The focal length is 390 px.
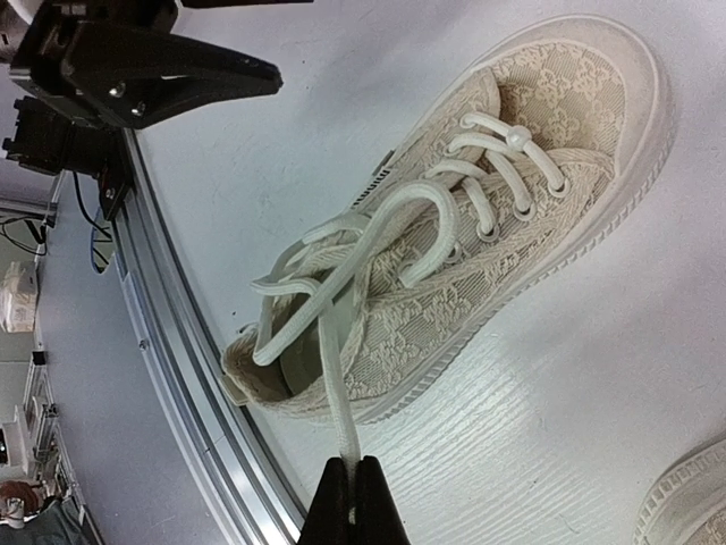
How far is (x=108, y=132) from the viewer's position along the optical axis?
0.418 m

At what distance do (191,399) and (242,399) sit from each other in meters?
0.178

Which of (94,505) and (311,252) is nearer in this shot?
(311,252)

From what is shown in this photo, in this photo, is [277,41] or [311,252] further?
[277,41]

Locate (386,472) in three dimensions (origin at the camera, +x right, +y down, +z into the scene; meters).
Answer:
(0.018, 0.116, 0.207)

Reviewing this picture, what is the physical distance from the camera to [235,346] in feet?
0.527

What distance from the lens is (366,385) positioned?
0.147 m

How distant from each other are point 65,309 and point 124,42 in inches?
23.21

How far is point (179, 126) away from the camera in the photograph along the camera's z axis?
0.366m

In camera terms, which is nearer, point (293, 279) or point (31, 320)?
point (293, 279)

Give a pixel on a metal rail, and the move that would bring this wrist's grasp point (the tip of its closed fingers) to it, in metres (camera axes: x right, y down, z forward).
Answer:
[171, 342], offset (-0.163, 0.009, 0.220)

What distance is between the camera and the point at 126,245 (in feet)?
1.263

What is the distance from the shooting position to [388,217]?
4.72 inches

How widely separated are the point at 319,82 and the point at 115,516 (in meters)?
0.580

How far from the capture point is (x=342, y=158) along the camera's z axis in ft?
0.795

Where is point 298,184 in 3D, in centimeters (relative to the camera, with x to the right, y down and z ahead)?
(-3.8, -6.1, 26.1)

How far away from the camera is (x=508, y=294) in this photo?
0.466 ft

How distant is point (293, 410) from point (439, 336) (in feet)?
0.210
